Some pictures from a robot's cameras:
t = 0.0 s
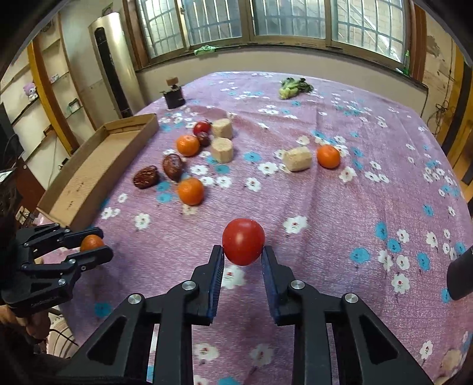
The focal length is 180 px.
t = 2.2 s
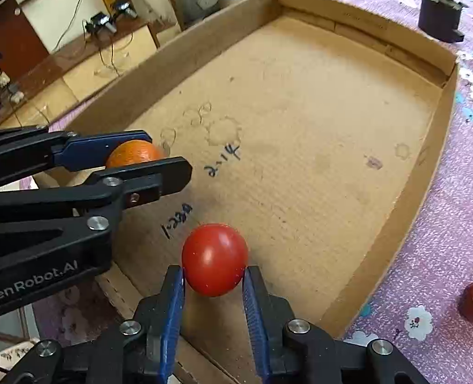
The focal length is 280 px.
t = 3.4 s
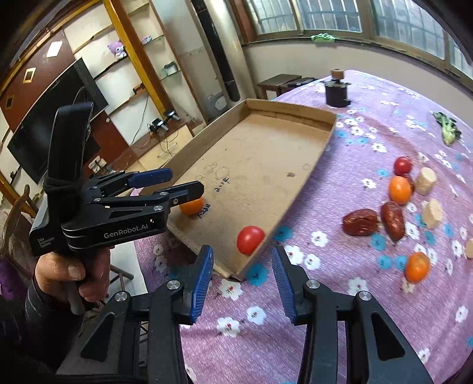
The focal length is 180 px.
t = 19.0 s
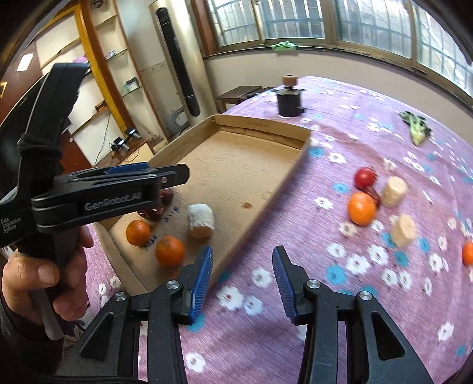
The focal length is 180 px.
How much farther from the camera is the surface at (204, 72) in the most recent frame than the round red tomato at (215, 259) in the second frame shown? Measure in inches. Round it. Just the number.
55
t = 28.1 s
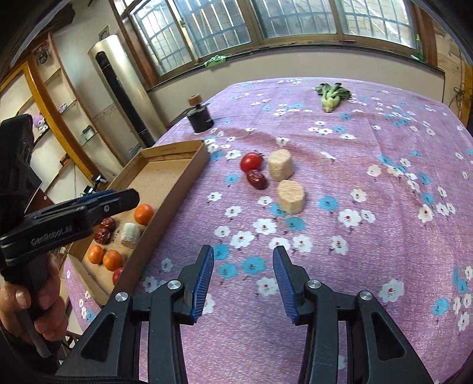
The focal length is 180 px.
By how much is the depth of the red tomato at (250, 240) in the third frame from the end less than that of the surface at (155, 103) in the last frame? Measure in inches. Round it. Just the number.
63
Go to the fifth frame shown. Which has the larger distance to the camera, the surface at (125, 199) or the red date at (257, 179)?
red date at (257, 179)
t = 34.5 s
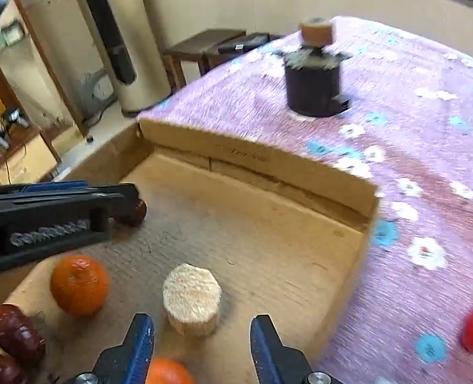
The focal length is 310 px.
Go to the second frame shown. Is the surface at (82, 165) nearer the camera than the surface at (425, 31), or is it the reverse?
surface at (82, 165)
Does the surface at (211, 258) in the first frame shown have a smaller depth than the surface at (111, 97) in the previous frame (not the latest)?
Yes.
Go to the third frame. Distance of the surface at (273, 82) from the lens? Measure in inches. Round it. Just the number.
52
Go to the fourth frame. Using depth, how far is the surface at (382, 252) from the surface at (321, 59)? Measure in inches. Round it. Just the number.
54
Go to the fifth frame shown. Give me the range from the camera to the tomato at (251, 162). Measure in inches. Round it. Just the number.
10
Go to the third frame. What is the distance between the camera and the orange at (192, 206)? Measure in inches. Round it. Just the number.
9
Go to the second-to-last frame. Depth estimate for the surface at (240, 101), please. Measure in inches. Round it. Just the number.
19
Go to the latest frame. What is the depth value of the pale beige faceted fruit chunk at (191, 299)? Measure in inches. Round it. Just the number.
6
